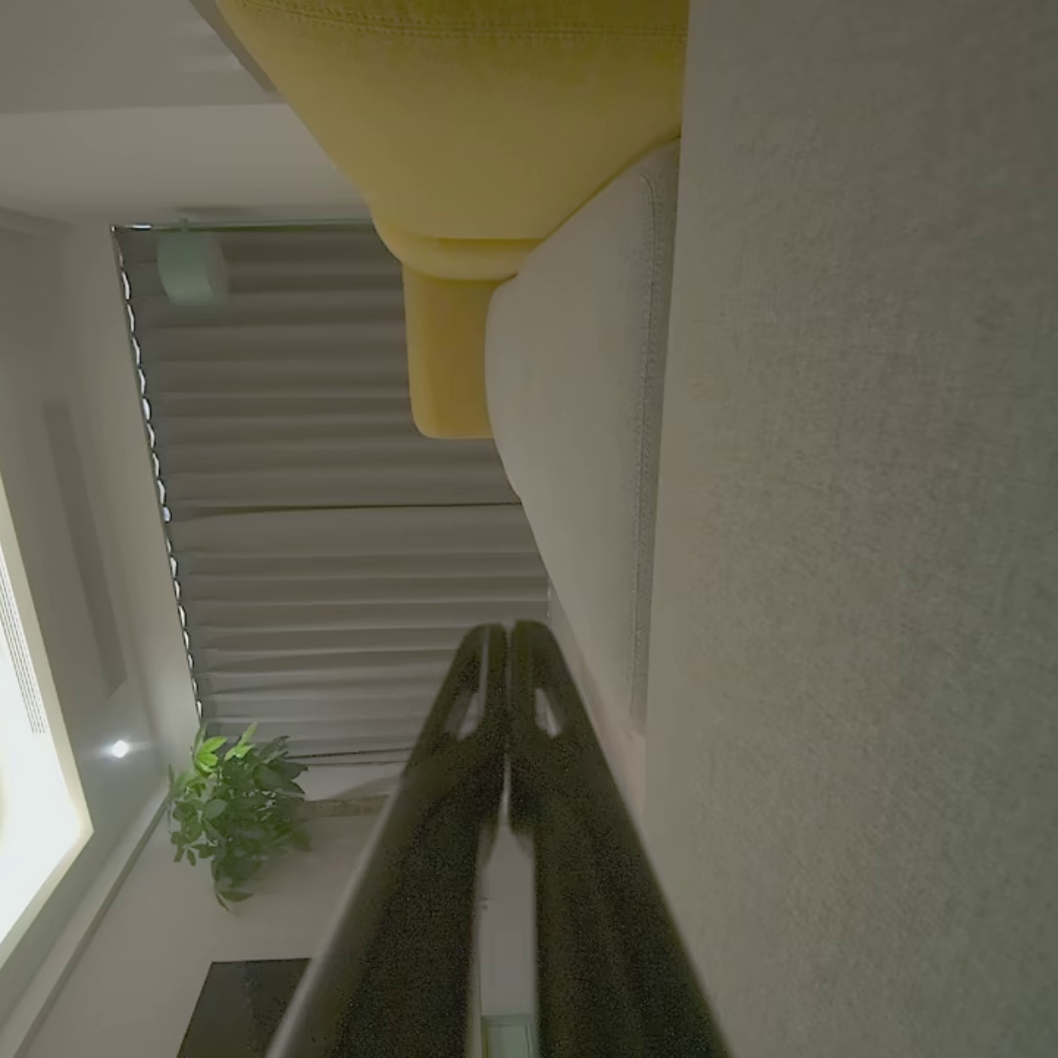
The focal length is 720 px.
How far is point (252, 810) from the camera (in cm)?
351.8
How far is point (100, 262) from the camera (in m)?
3.464
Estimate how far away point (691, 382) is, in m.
0.344
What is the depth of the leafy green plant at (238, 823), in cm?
350.2
